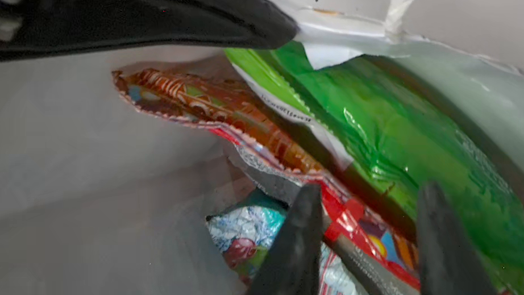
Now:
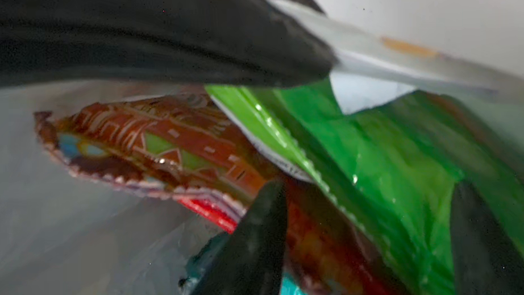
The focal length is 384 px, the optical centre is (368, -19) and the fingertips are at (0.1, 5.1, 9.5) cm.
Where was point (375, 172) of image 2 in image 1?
[341, 104]
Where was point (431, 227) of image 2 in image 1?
[379, 137]
